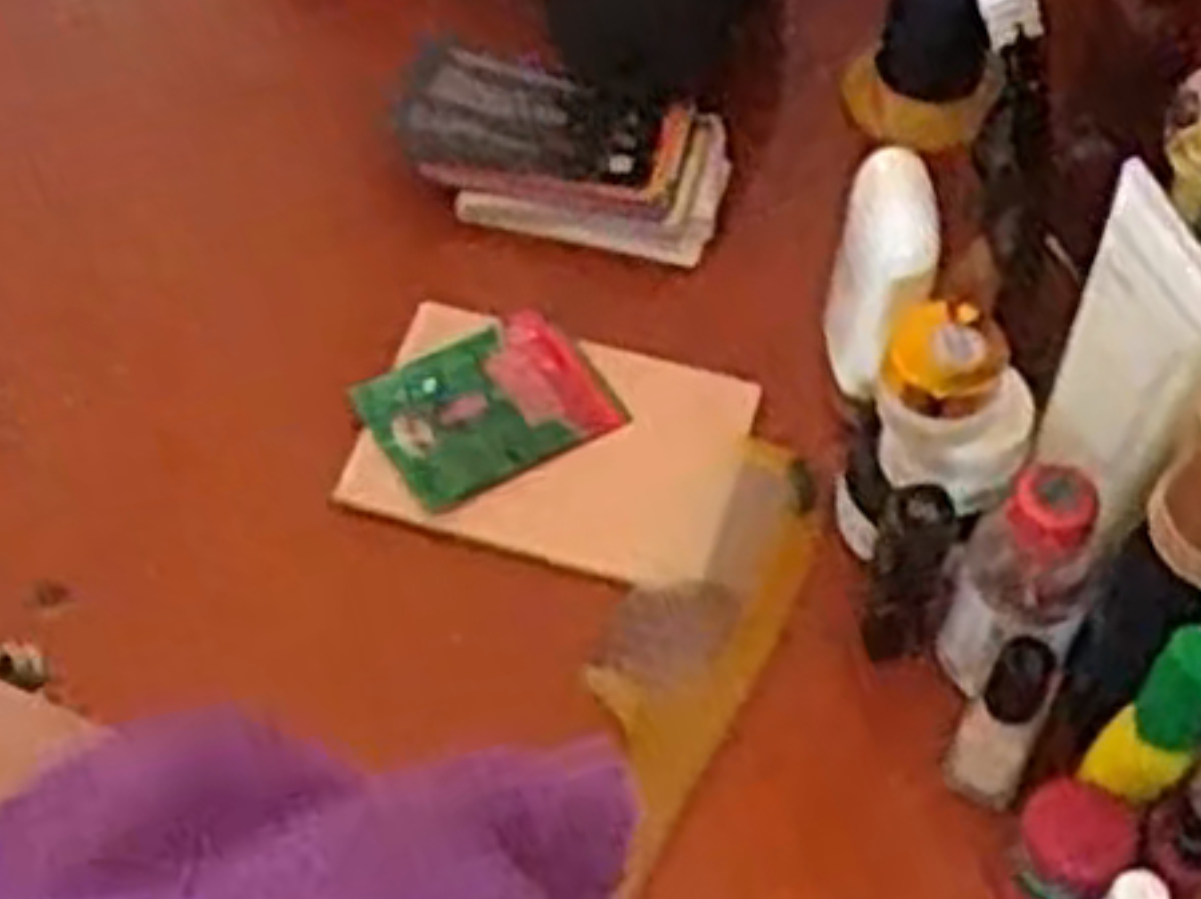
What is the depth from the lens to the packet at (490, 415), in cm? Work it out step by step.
Opposite edges: (381, 457), (585, 353)
Actual size parallel to the image plane ≈ 7.7 cm
Size in pixels = √((585 − 381)² + (457 − 353)²) = 229 px
Focal length ≈ 1950 px
Depth = focal length × actual size / size in pixels = 1950 × 7.7 / 229 = 65.6 cm
